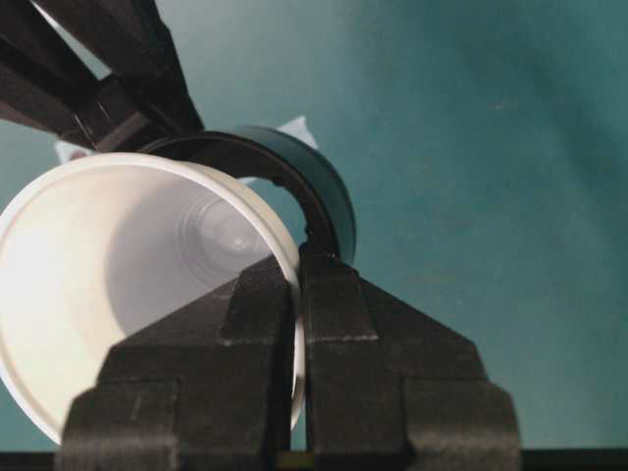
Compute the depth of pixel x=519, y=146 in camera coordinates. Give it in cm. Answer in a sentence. The camera sees pixel x=519, y=146 at a depth of 30.3cm.
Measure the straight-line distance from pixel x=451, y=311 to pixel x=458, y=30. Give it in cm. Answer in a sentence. distance from pixel x=451, y=311 to pixel x=458, y=30 is roughly 13.5cm
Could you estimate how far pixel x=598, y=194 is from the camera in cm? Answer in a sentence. The range from the camera to pixel x=598, y=194 is 29.9cm.
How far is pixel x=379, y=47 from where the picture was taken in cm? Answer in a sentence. The camera depth at pixel x=379, y=47 is 30.9cm.
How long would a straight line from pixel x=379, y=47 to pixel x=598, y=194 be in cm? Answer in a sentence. The straight-line distance between pixel x=379, y=47 and pixel x=598, y=194 is 12.5cm.
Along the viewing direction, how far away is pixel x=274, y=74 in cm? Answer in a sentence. From the viewpoint of this photo, pixel x=274, y=74 is 31.8cm away.
